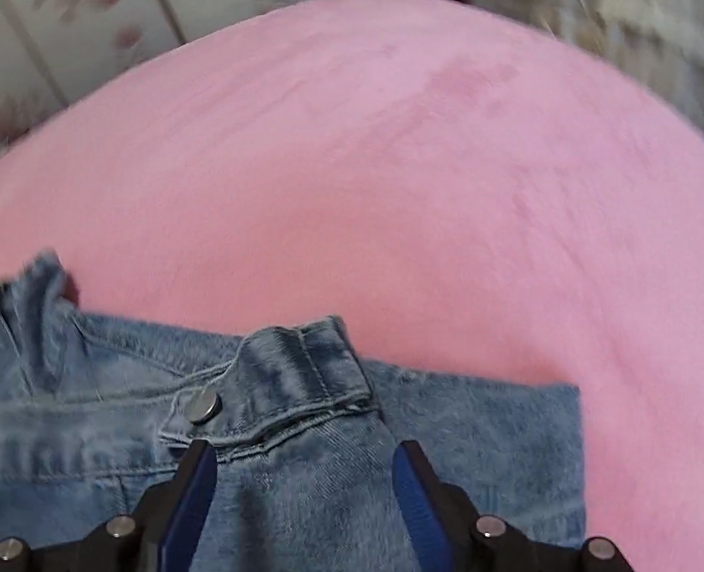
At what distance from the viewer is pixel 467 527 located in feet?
0.234

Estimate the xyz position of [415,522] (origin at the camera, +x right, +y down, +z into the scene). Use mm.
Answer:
(17, 56, 83)

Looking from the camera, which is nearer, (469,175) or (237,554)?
(237,554)

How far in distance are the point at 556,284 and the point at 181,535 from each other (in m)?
0.177

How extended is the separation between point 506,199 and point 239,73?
49.5cm

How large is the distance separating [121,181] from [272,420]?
14.34 inches

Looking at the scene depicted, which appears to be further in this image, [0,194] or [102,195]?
[0,194]

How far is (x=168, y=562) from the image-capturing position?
5.8cm

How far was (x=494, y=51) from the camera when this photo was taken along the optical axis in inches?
15.36

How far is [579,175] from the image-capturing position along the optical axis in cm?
22.0

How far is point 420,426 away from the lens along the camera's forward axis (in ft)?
0.430

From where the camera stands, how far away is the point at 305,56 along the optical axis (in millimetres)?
509

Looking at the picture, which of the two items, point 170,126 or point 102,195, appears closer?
point 102,195

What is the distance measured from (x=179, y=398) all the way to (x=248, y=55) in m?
0.671

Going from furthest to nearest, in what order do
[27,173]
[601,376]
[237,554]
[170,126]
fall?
1. [27,173]
2. [170,126]
3. [601,376]
4. [237,554]

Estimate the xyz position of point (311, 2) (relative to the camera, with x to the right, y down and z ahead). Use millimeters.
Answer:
(-87, -849, 970)

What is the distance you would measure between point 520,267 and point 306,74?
1.265 feet

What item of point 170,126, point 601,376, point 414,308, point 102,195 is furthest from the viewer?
point 170,126

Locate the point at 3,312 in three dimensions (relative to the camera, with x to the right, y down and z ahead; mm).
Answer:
(-287, 10, 241)

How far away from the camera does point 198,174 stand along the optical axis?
1.063ft

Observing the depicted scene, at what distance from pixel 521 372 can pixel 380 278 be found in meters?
0.081

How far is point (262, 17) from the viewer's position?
984 mm

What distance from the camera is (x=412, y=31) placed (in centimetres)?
50.1
